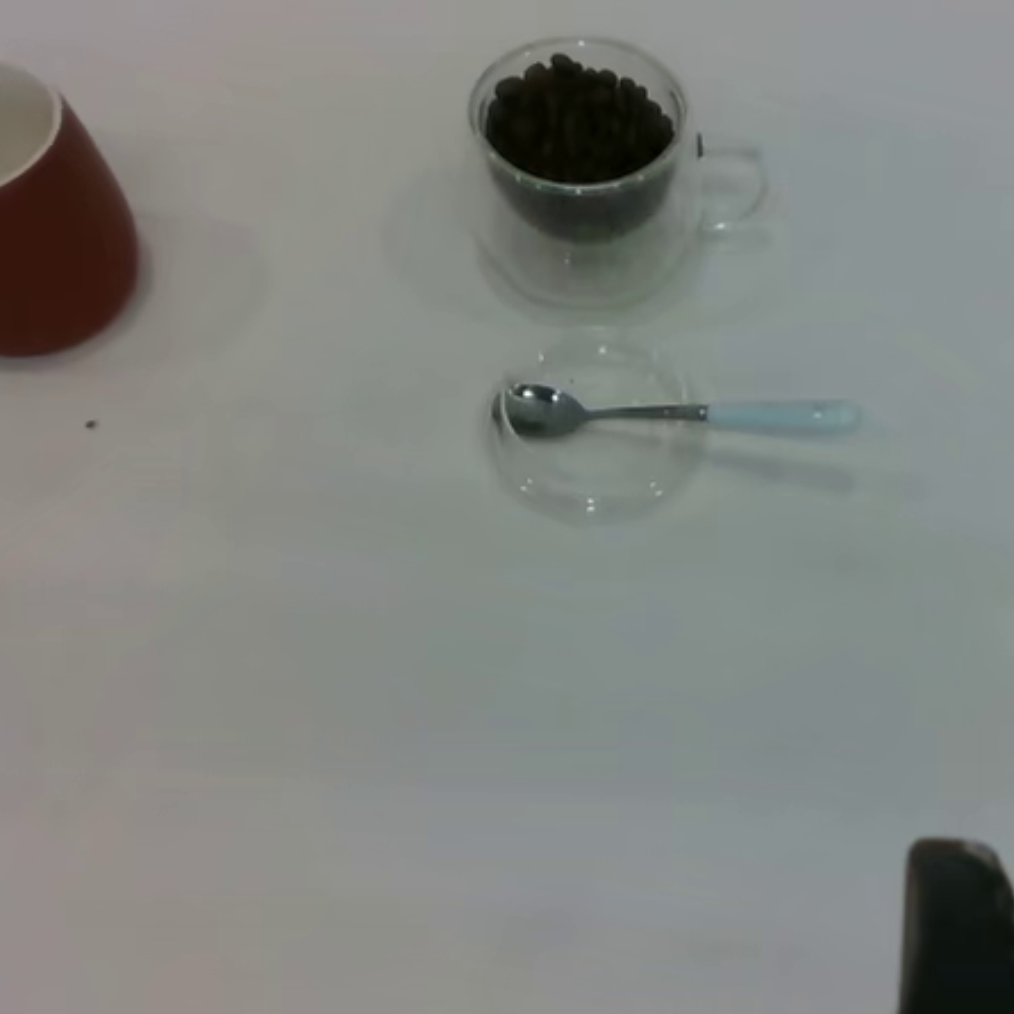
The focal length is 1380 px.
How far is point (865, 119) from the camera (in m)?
0.652
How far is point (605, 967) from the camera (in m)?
0.454
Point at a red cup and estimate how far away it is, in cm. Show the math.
Position in the image: (51, 219)
Opposite edges: (65, 101), (65, 348)
Size in pixels = 348 − 101 = 247 px
True size ≈ 9.9 cm
Distance = focal length × true size / size in pixels = 1380 × 9.9 / 247 = 55.3 cm
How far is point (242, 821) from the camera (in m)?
0.472
